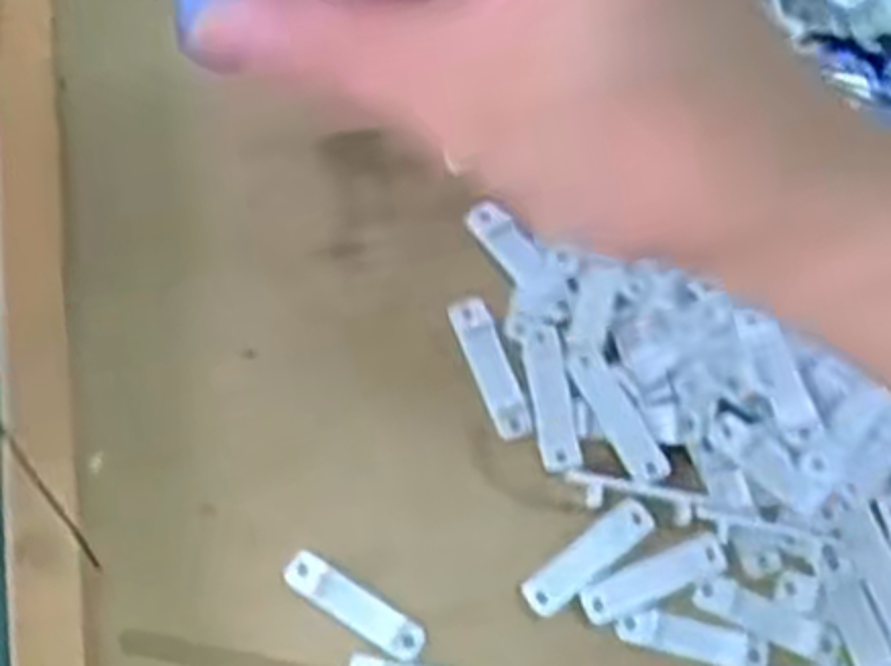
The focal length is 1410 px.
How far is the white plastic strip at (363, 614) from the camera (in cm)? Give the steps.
Opposite edges: (289, 562), (422, 655)
Real size ≈ 4.0 cm
Apparent size = sqrt((422 - 289)^2 + (655 - 562)^2) = 162 px
Depth = focal length * real size / apparent size = 1410 * 4.0 / 162 = 34.8 cm
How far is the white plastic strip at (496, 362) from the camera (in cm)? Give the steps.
Opposite edges: (464, 301), (520, 440)
Real size ≈ 3.9 cm
Apparent size = sqrt((520 - 464)^2 + (440 - 301)^2) = 150 px
Depth = focal length * real size / apparent size = 1410 * 3.9 / 150 = 36.7 cm
